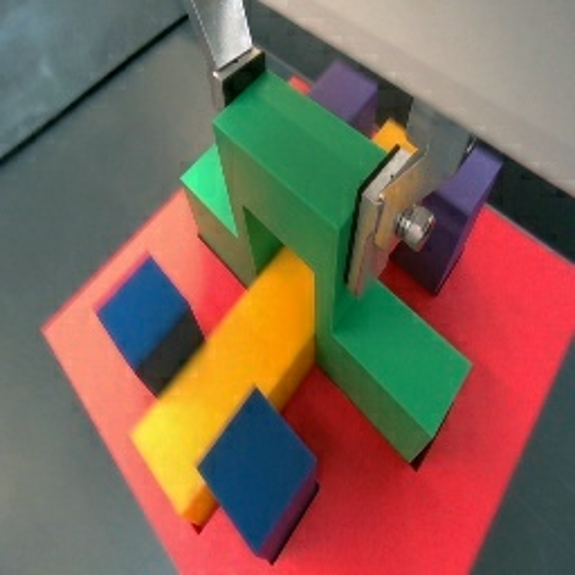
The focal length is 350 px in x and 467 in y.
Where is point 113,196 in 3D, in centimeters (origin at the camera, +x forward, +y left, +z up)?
(32.0, 15.4, 6.3)

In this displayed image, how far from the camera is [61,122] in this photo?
369mm

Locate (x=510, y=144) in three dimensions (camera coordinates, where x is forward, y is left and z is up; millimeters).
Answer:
(63, -42, 19)

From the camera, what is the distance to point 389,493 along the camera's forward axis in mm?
161

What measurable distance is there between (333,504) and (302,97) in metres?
0.135

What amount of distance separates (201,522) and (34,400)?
0.553ft

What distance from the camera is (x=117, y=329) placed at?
14.4cm

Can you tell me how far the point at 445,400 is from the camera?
145mm

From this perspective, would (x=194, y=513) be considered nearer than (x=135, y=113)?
Yes

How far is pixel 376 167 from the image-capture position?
11.6 centimetres

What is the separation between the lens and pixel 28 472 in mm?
230

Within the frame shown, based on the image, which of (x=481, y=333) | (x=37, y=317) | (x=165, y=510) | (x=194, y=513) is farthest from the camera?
(x=37, y=317)

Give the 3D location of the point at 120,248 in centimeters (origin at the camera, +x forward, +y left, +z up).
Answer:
(29.7, 13.7, 2.5)

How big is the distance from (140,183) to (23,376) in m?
0.152

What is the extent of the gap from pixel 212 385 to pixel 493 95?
12.9cm

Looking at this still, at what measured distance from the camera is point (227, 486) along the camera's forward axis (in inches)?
4.60

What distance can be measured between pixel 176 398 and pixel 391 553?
10.7 centimetres

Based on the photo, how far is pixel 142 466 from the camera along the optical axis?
0.174 m

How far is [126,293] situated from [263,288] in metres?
0.062

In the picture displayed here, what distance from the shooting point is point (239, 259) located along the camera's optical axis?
198 mm

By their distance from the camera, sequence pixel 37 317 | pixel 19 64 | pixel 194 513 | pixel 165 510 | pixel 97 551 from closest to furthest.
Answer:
pixel 194 513
pixel 165 510
pixel 97 551
pixel 37 317
pixel 19 64

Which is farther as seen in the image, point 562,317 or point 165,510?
point 562,317

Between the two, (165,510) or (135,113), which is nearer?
(165,510)
